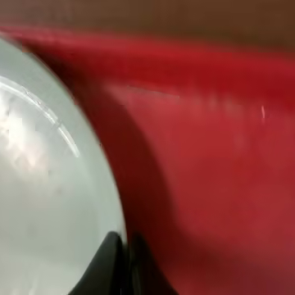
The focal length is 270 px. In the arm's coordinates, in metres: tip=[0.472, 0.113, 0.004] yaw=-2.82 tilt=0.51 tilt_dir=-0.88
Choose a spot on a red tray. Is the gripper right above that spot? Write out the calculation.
Red tray: pixel (258, 164)
Spot straight below the gripper: (130, 234)
Error right in the image ~ 0.048 m
Error up in the image ~ 0.029 m
Image right, in the arm's axes = (cos(yaw), sin(yaw)) = (cos(-2.82), sin(-2.82)) = (-0.949, -0.316)
Image up, in the arm's axes = (-sin(yaw), cos(yaw)) = (0.316, -0.949)
Move = error right * image right + error up * image up = 0.048 * (-0.949, -0.316) + 0.029 * (0.316, -0.949) = (-0.036, -0.043) m
Goal = tip + move = (0.472, 0.113) + (-0.036, -0.043) = (0.436, 0.070) m
Distance to move = sqrt((-0.036)**2 + (-0.043)**2) = 0.056 m
Lined up (within 0.02 m)? 0.056 >= 0.02, so no
